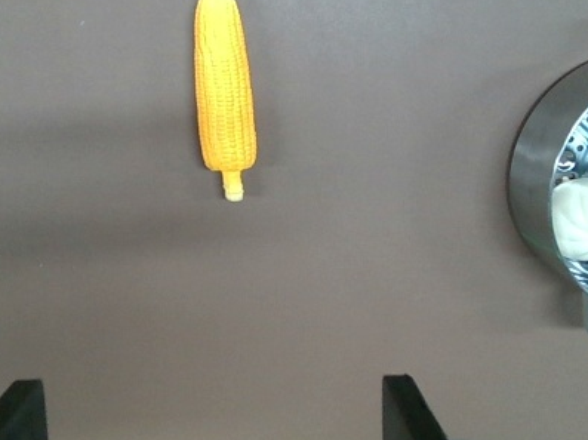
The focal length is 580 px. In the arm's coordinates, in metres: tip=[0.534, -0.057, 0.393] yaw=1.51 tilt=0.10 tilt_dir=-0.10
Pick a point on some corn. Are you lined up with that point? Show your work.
Corn: at (222, 70)
Spot straight below the gripper: (238, 158)
Error right in the image ≈ -0.012 m
Error up in the image ≈ 0.076 m
Image right, in the arm's axes = (cos(yaw), sin(yaw)) = (cos(1.51), sin(1.51)) = (0.061, 0.998)
Image up, in the arm's axes = (-sin(yaw), cos(yaw)) = (-0.998, 0.061)
Move = error right * image right + error up * image up = -0.012 * (0.061, 0.998) + 0.076 * (-0.998, 0.061) = (-0.077, -0.007) m
Goal = tip + move = (0.534, -0.057) + (-0.077, -0.007) = (0.457, -0.064) m
Length of the move = sqrt((-0.077)^2 + (-0.007)^2) = 0.077 m
Lined up (within 0.02 m)? 0.077 >= 0.02, so no
